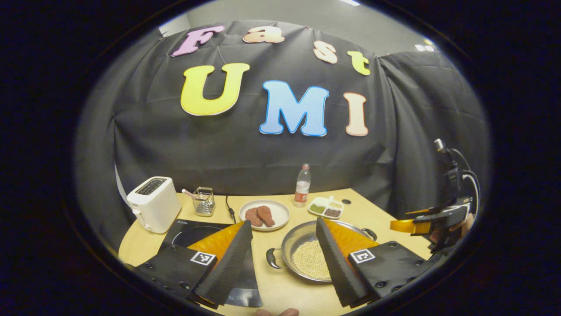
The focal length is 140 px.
Who is nearer to the camera, the surface at (321,184) or the surface at (307,103)?
Answer: The surface at (307,103)
Depth reading at the surface at (213,240)? [millimetres]
Answer: Around 94 mm
Can you tell if the surface at (226,77) is closer to the camera than the surface at (353,234)?
Answer: Nope
Can you tell how far the surface at (189,97) is from the camera? [millimetres]
Answer: Around 526 mm
